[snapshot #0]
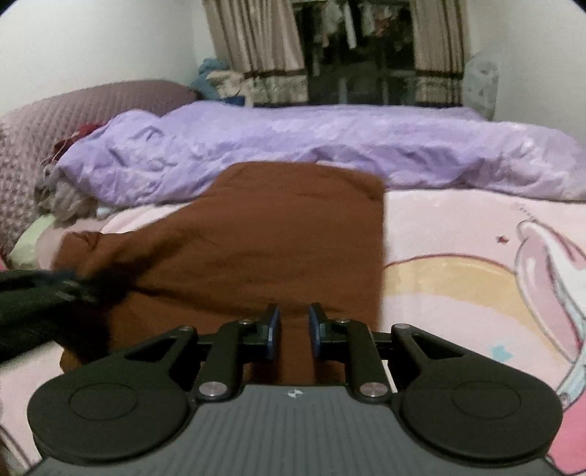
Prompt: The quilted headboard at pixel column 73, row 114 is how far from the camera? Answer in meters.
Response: Somewhere near 0.902 m.

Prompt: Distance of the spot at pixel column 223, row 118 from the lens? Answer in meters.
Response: Depth: 1.417 m.

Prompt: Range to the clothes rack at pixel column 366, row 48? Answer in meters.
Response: Estimated at 2.508 m.

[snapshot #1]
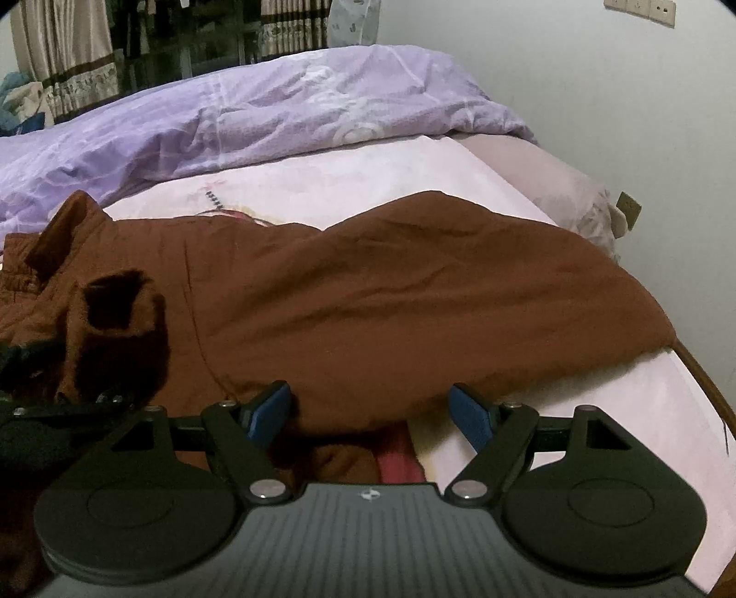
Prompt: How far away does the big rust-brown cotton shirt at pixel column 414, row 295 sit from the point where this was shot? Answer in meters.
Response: Somewhere near 0.211 m.

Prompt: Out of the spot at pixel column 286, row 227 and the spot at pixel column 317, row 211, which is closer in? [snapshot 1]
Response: It's the spot at pixel column 286, row 227.

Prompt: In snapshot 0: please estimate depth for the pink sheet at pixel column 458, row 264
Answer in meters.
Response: Its depth is about 0.329 m.

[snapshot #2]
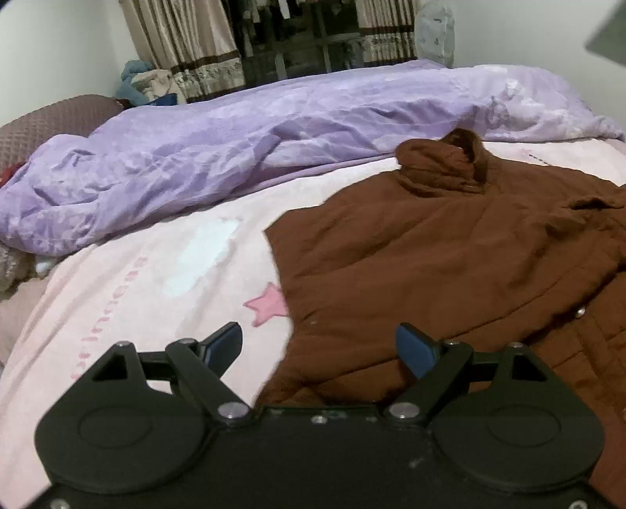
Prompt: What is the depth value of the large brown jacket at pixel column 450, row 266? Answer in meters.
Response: Close to 0.204 m.

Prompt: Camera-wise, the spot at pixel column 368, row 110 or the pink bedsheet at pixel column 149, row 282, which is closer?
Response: the pink bedsheet at pixel column 149, row 282

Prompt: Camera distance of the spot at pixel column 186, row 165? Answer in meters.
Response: 0.471 m.

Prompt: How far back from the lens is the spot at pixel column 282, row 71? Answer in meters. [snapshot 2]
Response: 2.978 m or so.

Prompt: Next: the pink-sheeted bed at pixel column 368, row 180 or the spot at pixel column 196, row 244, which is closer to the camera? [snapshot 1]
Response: The spot at pixel column 196, row 244 is closer.

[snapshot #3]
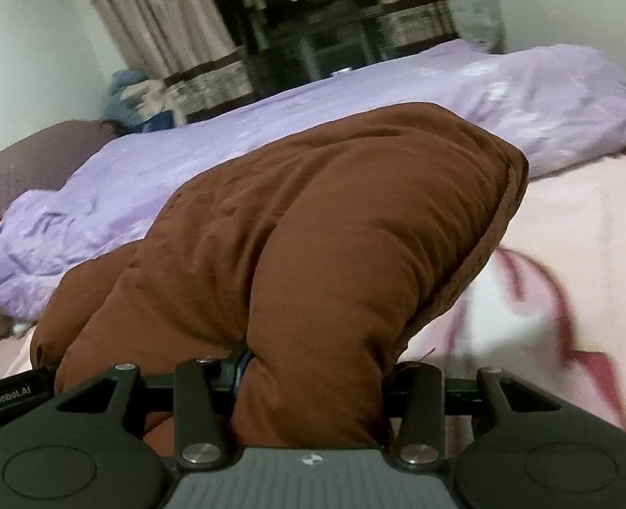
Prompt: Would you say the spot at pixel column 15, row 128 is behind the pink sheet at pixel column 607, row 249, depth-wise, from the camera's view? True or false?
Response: true

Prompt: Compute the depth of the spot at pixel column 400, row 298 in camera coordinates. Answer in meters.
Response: 0.097 m.

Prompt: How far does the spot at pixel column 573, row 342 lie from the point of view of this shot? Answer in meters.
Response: Depth: 0.284 m.

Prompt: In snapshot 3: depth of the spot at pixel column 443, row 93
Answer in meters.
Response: Estimated at 0.701 m.

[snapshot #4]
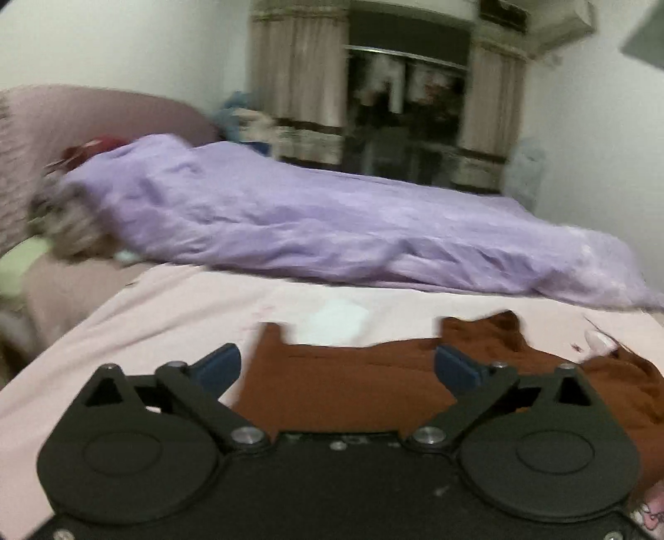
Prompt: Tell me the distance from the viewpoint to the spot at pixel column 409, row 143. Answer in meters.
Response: It's roughly 3.236 m from the lens.

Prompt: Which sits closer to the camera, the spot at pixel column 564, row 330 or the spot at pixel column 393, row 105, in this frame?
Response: The spot at pixel column 564, row 330.

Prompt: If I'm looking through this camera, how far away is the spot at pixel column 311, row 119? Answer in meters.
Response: It's 2.312 m away.

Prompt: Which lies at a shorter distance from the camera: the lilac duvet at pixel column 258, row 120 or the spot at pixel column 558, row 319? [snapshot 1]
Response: The spot at pixel column 558, row 319, by the look of it.

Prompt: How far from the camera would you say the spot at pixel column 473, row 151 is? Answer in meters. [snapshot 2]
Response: About 0.342 m from the camera.

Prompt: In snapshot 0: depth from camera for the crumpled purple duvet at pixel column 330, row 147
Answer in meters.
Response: I'd estimate 0.598 m.

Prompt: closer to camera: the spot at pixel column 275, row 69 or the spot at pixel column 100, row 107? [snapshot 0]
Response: Going with the spot at pixel column 100, row 107.

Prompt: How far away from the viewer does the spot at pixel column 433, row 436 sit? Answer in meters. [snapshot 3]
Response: The depth is 0.061 m.

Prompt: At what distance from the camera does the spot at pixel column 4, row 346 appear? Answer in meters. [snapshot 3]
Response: Its depth is about 0.754 m.

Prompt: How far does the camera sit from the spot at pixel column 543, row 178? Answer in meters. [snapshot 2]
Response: That's 0.310 m.

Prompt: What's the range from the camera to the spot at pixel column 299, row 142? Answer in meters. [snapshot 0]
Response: Somewhere near 0.729 m.

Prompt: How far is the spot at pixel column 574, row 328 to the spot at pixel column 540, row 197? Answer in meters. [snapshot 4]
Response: I get 2.190 m.

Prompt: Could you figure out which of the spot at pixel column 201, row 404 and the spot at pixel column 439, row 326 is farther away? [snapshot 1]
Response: That's the spot at pixel column 439, row 326.

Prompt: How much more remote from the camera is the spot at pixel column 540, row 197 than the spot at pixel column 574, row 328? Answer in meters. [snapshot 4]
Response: 1.671 m, approximately.

